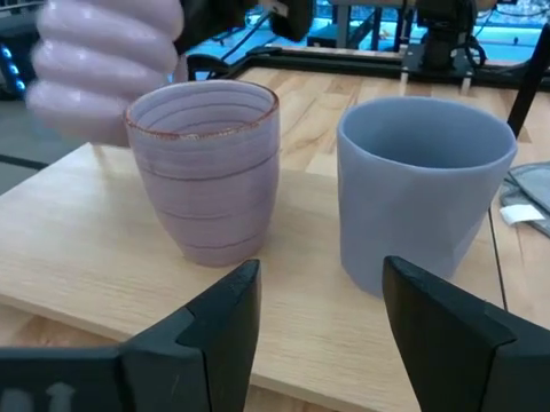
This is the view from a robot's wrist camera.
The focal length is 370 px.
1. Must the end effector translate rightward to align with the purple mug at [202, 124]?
nope
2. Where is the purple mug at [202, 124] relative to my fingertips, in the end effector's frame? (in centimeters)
6.7 cm left, then 2.4 cm up, then 15.8 cm forward
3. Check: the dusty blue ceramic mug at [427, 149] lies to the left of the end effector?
nope
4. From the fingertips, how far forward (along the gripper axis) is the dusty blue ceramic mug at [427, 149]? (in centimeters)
13.7 cm
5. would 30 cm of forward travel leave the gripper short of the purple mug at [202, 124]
nope
